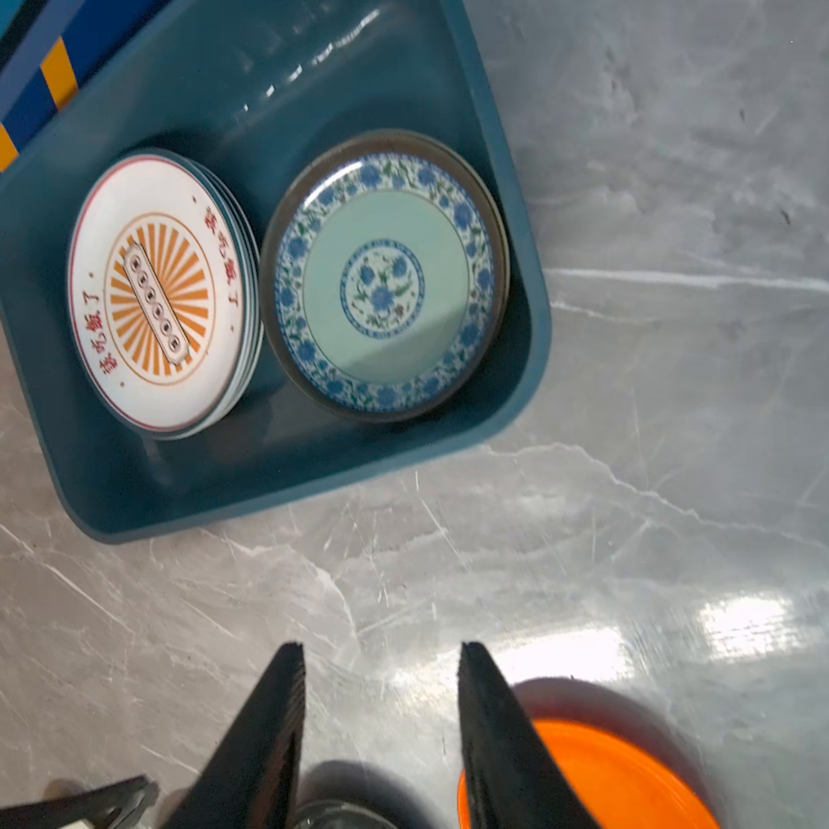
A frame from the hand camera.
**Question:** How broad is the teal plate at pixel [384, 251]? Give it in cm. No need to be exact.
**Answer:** 15 cm

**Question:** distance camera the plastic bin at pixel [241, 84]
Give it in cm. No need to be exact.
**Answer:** 29 cm

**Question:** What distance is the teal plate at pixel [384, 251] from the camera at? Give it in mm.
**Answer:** 276 mm

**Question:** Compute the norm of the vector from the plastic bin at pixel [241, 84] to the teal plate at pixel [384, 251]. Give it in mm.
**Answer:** 134 mm

